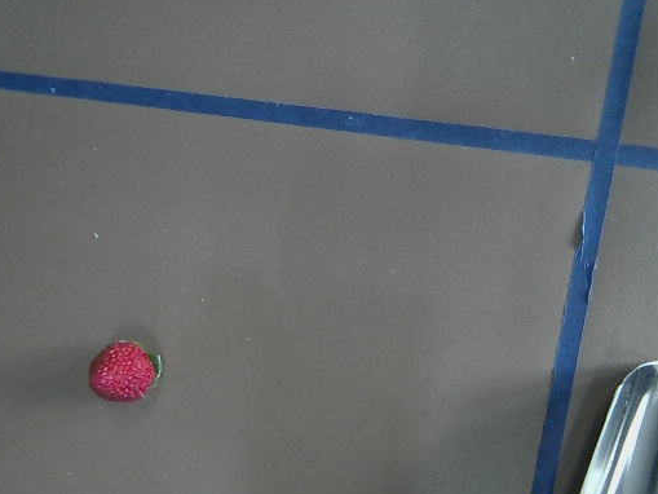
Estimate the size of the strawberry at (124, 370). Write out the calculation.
Physical span ≈ 3.0 cm
Edges: (110, 400), (137, 344)
Span in pixels = √((137 - 110)² + (400 - 344)²) = 62 px
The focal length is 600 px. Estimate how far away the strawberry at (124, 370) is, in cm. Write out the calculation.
Distance = focal length · physical span / span in pixels = 600 · 3.0 / 62 = 29.0 cm
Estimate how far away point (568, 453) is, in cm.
28.9
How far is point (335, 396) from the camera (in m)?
0.306
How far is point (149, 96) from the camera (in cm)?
31.5
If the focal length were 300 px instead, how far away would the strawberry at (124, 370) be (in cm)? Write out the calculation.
Distance = focal length · physical span / span in pixels = 300 · 3.0 / 62 = 14.5 cm
